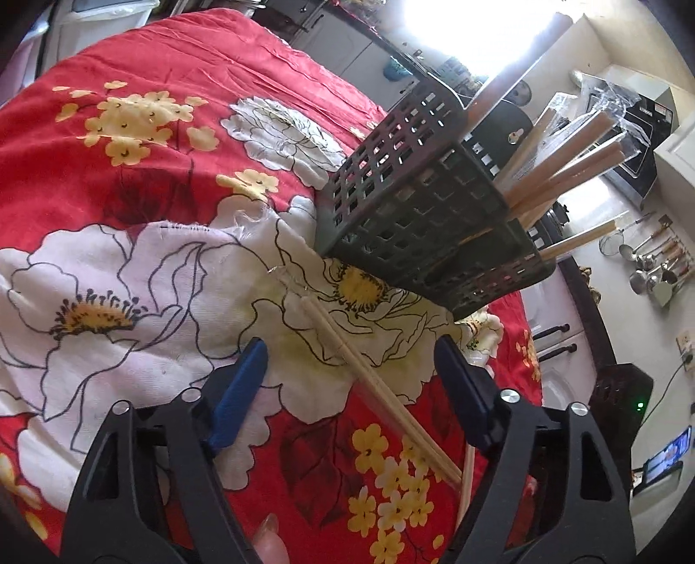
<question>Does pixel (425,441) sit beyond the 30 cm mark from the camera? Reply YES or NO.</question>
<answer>NO</answer>
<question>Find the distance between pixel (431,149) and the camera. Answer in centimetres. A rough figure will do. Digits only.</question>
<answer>11</answer>
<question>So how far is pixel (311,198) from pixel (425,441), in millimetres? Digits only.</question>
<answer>184</answer>
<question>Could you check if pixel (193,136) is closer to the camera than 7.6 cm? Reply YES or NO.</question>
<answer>NO</answer>
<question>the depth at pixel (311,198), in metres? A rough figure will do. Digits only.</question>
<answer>0.19</answer>
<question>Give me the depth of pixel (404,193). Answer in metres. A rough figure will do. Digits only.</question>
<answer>0.12</answer>
